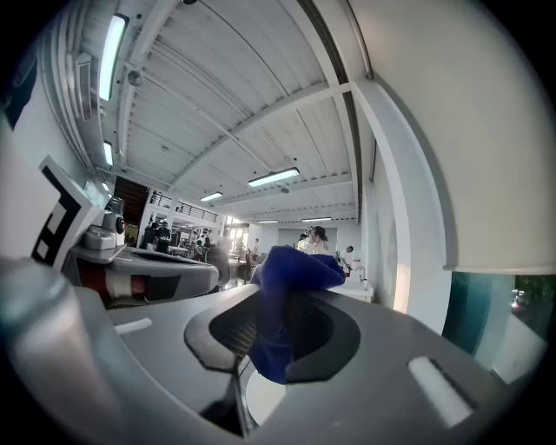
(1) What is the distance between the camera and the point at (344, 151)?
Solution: 2.04 metres.
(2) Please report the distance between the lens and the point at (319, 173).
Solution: 2.80 metres.
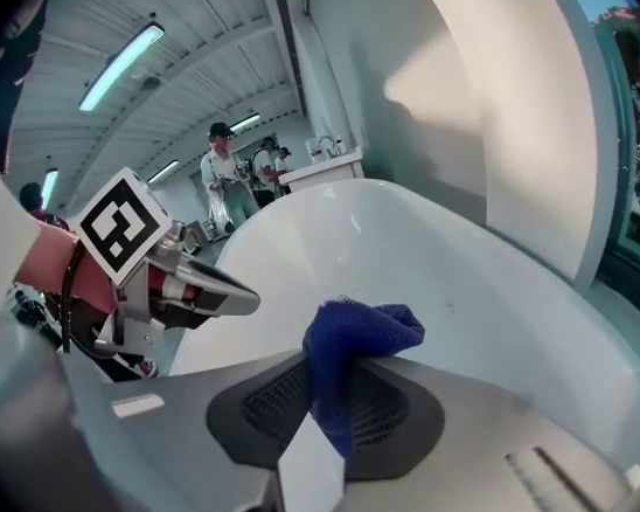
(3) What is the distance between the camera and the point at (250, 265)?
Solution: 0.64 metres.
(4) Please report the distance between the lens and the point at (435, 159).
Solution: 0.57 metres.
